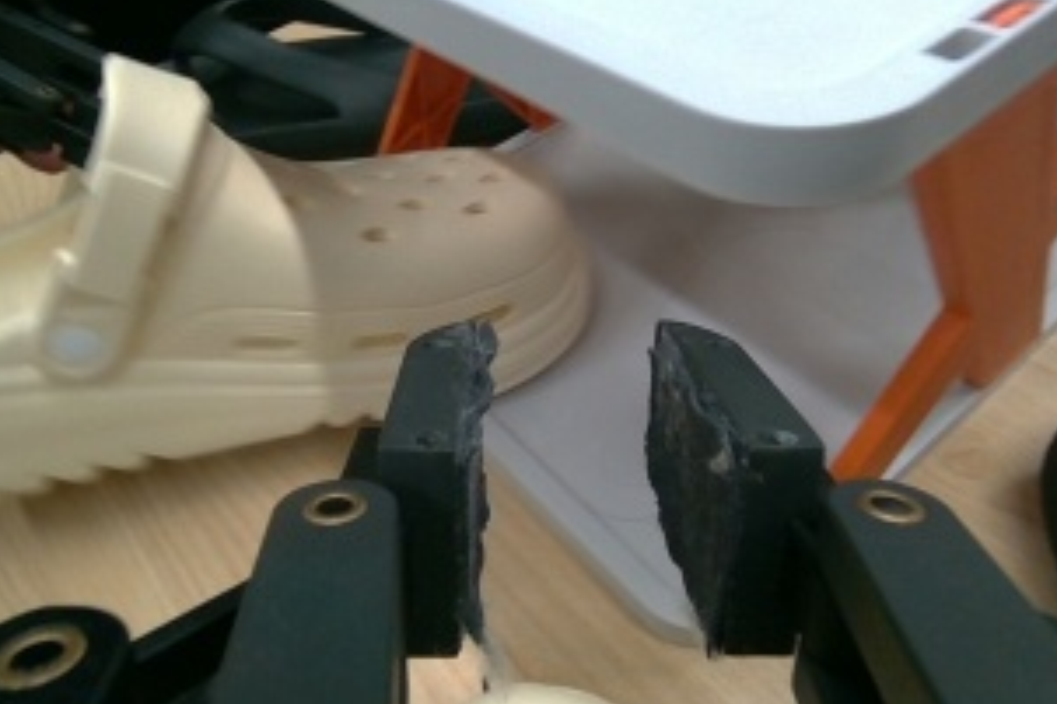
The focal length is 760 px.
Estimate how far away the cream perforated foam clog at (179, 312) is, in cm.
23.6
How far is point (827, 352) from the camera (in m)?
0.28
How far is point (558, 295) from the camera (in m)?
0.27
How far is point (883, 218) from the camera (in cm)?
32.1
